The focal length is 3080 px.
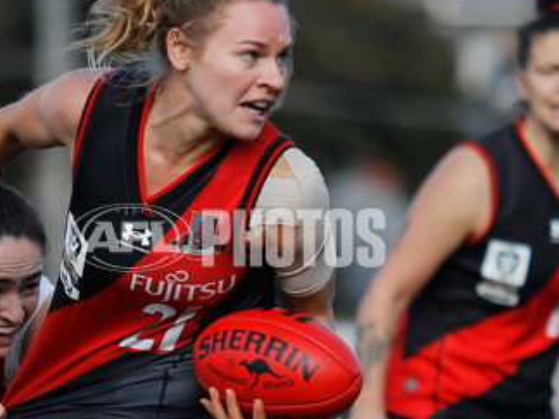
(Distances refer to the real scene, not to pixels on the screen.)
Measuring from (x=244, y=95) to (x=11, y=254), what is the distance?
1.28 m

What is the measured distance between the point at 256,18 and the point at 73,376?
129 cm

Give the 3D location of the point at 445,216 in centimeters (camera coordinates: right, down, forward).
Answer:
(57, 2, 1061)

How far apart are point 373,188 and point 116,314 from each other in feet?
163

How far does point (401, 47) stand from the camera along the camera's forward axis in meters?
63.5

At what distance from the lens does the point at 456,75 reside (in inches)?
2516

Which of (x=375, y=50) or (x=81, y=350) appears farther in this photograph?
(x=375, y=50)

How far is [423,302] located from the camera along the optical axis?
11117 millimetres

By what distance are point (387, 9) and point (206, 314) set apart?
56.2m

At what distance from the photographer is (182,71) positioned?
8.50 meters

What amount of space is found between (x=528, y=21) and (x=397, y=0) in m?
54.7

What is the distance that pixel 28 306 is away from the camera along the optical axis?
9424 millimetres

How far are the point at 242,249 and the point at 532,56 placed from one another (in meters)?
3.03

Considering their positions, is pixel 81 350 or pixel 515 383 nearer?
pixel 81 350

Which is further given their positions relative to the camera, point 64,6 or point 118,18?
point 64,6

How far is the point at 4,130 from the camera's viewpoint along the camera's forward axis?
918 centimetres

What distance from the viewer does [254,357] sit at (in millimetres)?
8075

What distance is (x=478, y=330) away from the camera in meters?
10.9

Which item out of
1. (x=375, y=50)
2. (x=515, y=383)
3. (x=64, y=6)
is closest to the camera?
(x=515, y=383)

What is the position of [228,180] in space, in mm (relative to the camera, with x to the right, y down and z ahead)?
(-138, -80, 8375)

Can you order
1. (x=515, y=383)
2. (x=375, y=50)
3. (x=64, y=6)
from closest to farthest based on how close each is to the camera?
(x=515, y=383), (x=64, y=6), (x=375, y=50)

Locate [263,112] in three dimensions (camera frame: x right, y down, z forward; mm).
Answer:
(-44, -262, 8347)

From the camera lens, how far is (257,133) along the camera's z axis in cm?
828
